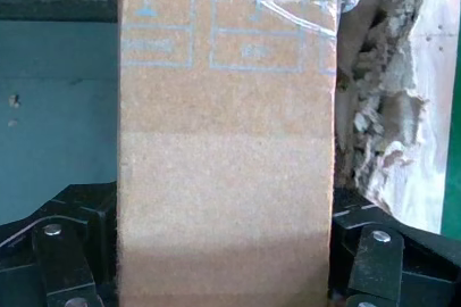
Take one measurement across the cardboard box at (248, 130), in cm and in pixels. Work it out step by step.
Physical span: about 5.1 cm
Edges: (120, 127), (331, 132)
Apparent span = sqrt((331 - 120)^2 + (132 - 127)^2) = 211 px
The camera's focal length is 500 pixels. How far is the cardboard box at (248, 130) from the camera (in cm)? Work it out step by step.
Distance from the camera = focal length * physical span / apparent span = 500 * 5.1 / 211 = 12.1 cm
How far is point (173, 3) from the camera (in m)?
0.114
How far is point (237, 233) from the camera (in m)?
0.120
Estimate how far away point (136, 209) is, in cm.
11.8
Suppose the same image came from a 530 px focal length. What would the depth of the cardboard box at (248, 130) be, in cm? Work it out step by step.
Distance from the camera = focal length * physical span / apparent span = 530 * 5.1 / 211 = 12.8 cm
